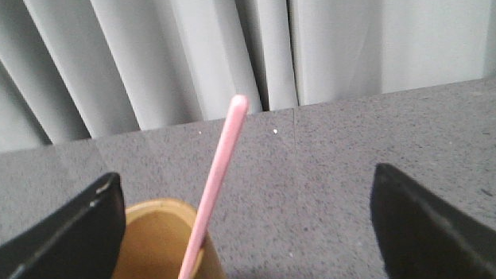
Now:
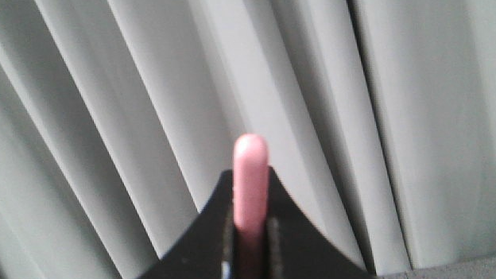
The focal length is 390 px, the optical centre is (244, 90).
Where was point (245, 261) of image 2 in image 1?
on the gripper
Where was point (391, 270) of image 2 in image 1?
[281, 107]
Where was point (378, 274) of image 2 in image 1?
[271, 110]
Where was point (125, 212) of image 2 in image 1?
[36, 52]
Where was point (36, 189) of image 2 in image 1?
out of view
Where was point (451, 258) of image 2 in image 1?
[330, 98]
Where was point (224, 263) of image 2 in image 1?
on the gripper
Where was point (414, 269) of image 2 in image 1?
[300, 105]
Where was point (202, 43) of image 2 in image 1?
out of view
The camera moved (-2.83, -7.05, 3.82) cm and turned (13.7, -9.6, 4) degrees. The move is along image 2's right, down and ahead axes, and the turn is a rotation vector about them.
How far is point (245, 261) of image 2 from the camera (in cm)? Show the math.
Same point in image 1: it moves with the camera, so can't triangulate
Estimated depth: about 8.8 cm
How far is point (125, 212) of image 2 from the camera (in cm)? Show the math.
Same point in image 1: (36, 52)
Lens distortion: small
Without the rotation = (36, 52) rotated by (-13.7, 9.6, -4) degrees = (114, 157)
Disparity in y = 157 - 212 = -55 px
Pixels from centre = 157 - 90 = 67 px
Depth = (focal length * move down - pixels from centre * move ahead) / disparity = (390 * (-7.05) - 67 * 3.82) / (-55) = (-2749.5 - 255.94) / (-55) = -3005.44 / (-55) = 54.6 cm
